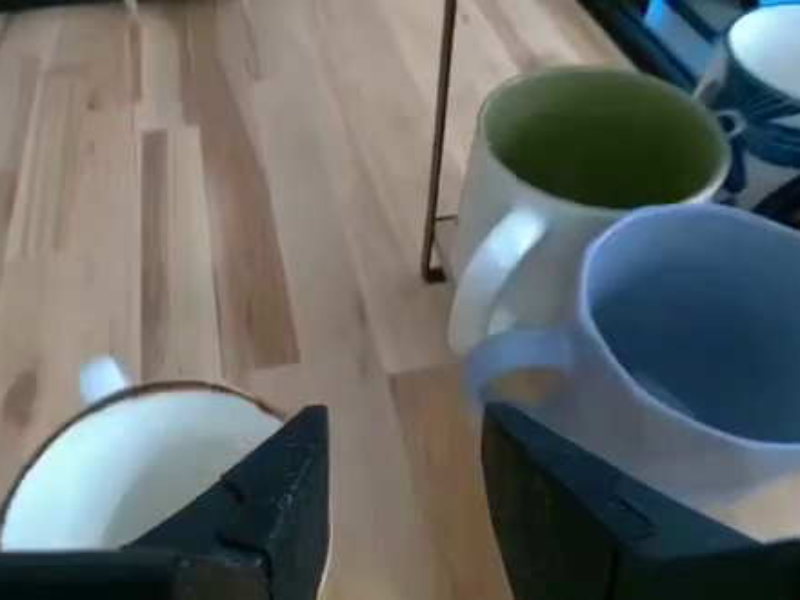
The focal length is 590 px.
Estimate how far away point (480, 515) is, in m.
0.279
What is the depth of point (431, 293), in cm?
35.6
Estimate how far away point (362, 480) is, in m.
0.289
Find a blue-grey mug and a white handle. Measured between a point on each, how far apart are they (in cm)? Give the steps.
Blue-grey mug: pixel (728, 351), depth ~ 21.3 cm
White handle: pixel (517, 233), depth ~ 20.9 cm
Offset in the image plane ~ 8.9 cm
Depth offset = 21.3 - 20.9 = 0.4 cm
Distance = sqrt(offset in the image plane**2 + depth offset**2) = sqrt(8.9**2 + 0.4**2) = 8.9 cm
